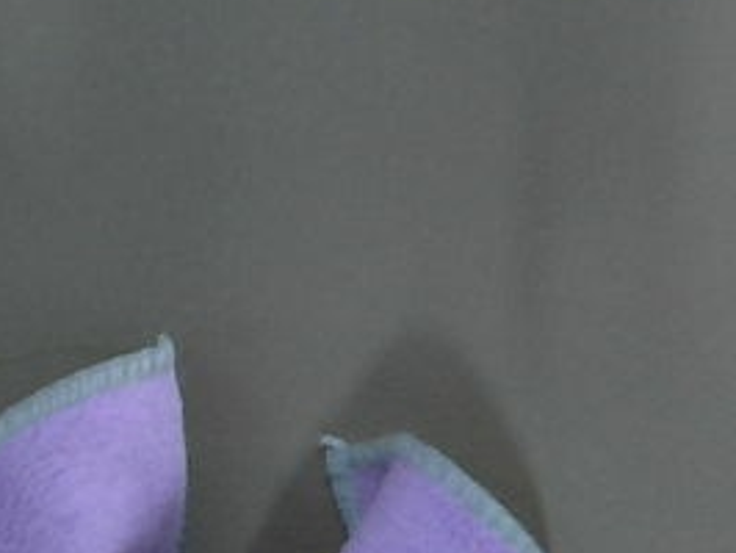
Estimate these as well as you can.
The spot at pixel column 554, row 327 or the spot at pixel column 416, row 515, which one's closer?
spot at pixel column 416, row 515
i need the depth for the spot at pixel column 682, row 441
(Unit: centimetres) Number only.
28
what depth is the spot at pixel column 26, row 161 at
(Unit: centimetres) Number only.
27
